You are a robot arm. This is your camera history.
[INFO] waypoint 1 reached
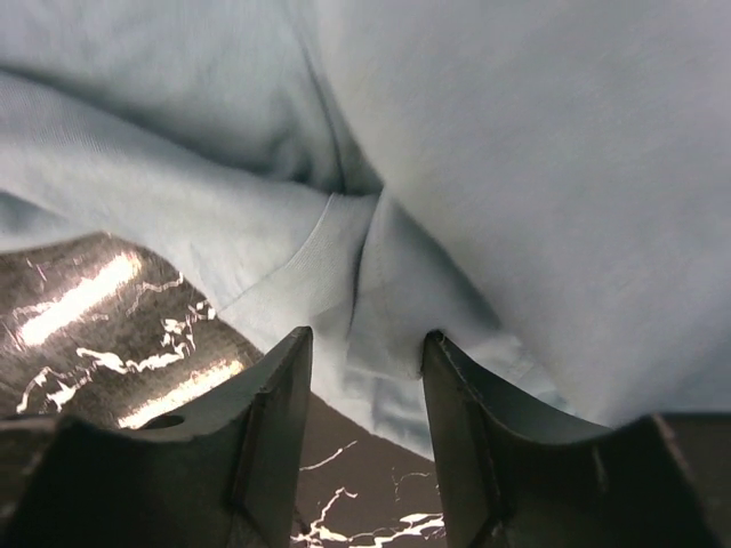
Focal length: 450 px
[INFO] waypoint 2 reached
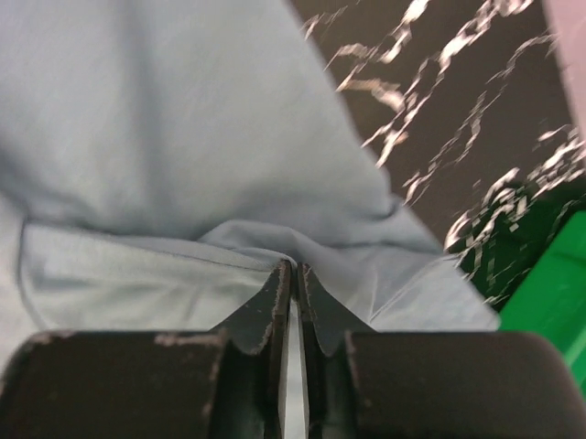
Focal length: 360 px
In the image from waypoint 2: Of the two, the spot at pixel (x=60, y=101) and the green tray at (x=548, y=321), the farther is the green tray at (x=548, y=321).
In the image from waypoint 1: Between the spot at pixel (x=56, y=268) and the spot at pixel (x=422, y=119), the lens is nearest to the spot at pixel (x=422, y=119).
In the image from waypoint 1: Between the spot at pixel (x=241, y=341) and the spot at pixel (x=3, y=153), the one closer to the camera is the spot at pixel (x=3, y=153).
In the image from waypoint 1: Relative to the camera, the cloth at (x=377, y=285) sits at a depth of 13.8 centimetres.
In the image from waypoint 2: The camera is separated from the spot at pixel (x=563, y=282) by 27.2 centimetres.
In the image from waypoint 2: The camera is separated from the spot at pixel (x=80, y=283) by 15.5 centimetres.
